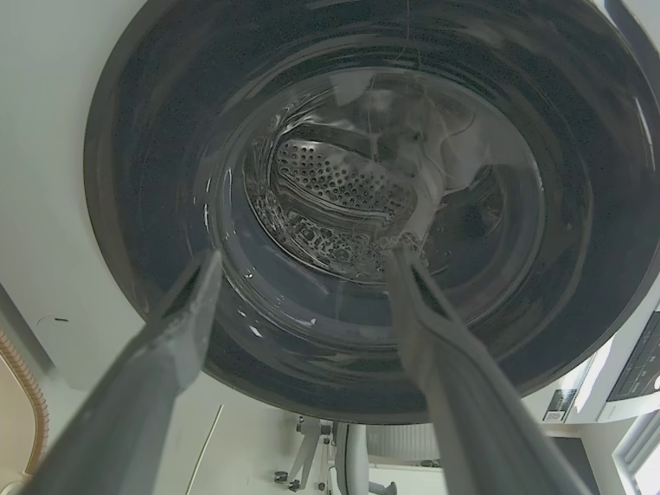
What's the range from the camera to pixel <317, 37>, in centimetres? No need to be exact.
Approximately 26 centimetres.
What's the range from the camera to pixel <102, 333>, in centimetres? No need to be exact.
Approximately 50 centimetres.
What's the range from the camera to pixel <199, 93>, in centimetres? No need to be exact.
Approximately 29 centimetres.
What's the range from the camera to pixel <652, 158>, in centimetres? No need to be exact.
Approximately 28 centimetres.
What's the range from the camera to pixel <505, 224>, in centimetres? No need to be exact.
Approximately 37 centimetres.
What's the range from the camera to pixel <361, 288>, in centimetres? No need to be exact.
Approximately 46 centimetres.
